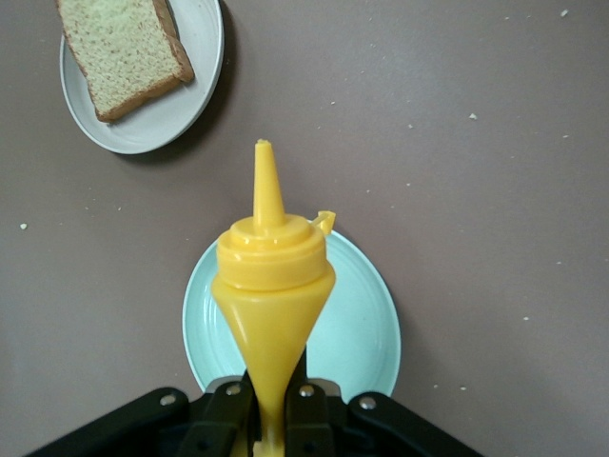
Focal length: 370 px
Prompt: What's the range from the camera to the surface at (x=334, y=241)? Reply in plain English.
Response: It's about 29.9 cm away.

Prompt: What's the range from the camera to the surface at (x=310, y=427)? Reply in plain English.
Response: It's about 9.3 cm away.

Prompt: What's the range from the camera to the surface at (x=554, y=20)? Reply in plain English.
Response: It's about 25.8 cm away.

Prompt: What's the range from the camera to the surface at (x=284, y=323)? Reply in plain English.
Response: It's about 11.7 cm away.

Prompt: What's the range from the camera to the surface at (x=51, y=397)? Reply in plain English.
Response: It's about 44.0 cm away.

